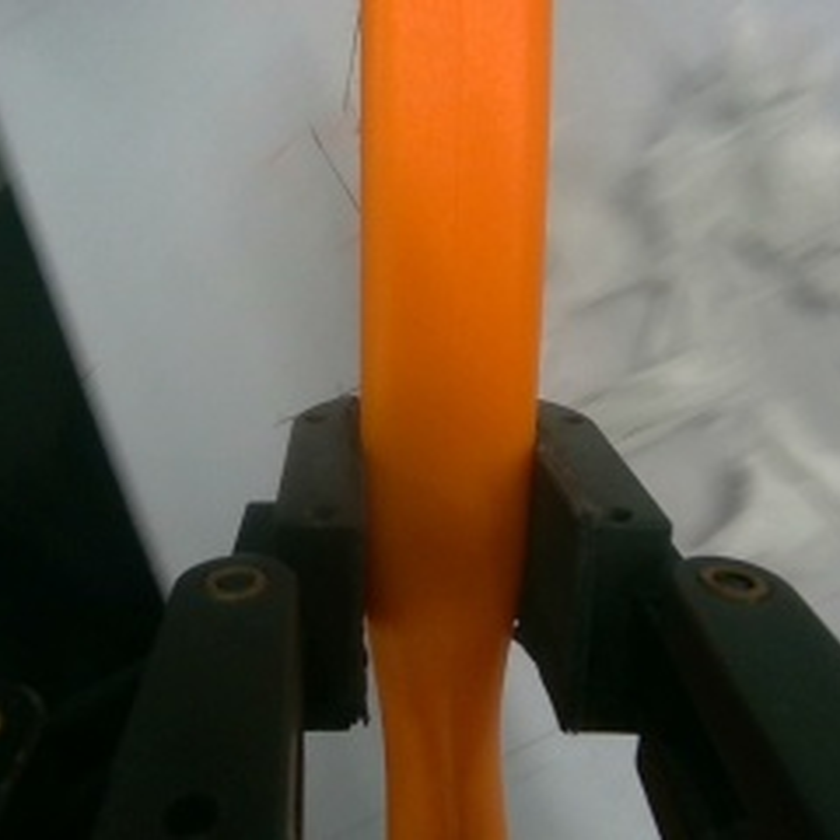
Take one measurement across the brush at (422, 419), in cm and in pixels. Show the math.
Real size ≈ 2.0 cm
Opposite edges: (362, 419), (533, 420)
Apparent size = √((533 - 362)² + (420 - 419)²) = 171 px
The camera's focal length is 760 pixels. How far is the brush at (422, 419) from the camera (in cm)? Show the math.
Distance = focal length × real size / apparent size = 760 × 2.0 / 171 = 8.9 cm
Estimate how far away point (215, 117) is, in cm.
25.3
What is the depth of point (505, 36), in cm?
8.0
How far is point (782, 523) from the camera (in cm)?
18.3
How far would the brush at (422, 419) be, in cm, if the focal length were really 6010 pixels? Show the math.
Distance = focal length × real size / apparent size = 6010 × 2.0 / 171 = 70.3 cm
